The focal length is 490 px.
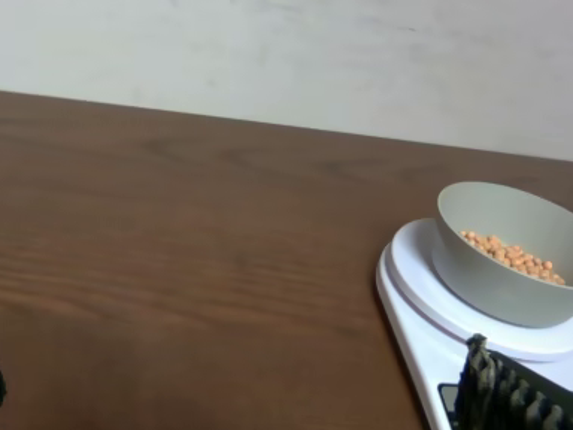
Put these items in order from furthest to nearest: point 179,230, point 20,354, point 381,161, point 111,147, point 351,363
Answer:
point 381,161 > point 111,147 > point 179,230 > point 351,363 > point 20,354

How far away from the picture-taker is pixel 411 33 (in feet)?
1.910

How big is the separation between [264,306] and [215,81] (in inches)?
13.14

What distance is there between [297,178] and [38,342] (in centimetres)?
30.8

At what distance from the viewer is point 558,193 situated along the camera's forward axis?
2.021 ft

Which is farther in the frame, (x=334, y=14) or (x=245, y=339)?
(x=334, y=14)

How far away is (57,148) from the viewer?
18.12 inches

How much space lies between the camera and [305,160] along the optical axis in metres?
0.550

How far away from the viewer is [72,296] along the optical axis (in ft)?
1.018

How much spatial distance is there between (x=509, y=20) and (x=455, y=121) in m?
0.131

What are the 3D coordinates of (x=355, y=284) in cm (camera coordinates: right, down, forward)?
(5.3, 5.4, 38.8)

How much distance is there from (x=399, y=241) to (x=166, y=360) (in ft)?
0.640

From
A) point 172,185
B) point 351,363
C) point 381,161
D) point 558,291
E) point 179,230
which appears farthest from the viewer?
point 381,161

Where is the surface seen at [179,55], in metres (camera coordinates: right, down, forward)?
(-0.126, -0.187, 0.555)

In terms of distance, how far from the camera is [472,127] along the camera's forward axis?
26.19 inches

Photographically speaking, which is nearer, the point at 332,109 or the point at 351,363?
the point at 351,363

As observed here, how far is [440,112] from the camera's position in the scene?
0.645 meters

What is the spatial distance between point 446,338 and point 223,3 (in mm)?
415

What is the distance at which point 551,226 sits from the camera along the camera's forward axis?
0.379 m

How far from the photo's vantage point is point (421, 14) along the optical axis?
0.572m

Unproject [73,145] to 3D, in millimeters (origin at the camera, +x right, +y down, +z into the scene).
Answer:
(-217, -71, 473)

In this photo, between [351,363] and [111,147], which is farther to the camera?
[111,147]

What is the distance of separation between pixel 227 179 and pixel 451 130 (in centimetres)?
33.8
